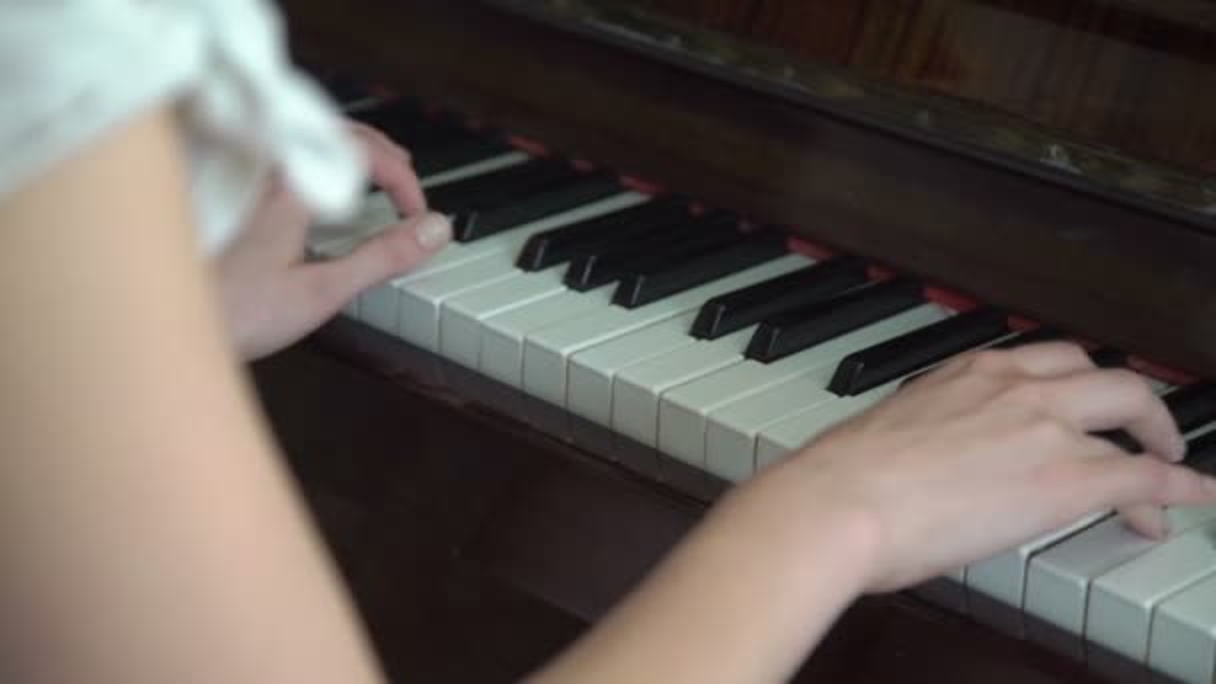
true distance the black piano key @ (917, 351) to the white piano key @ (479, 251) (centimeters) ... 19
